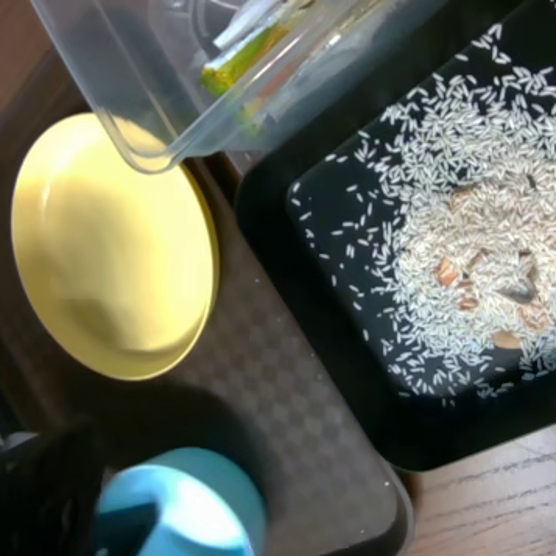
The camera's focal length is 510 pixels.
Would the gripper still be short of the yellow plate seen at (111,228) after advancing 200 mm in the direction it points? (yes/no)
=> yes
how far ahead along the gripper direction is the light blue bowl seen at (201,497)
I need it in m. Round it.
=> 0.18 m
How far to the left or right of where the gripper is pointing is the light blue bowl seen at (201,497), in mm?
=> 101 mm left
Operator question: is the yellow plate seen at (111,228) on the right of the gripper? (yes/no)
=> no
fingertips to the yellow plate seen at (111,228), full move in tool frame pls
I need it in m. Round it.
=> 0.17 m left, 0.05 m down and 0.27 m forward
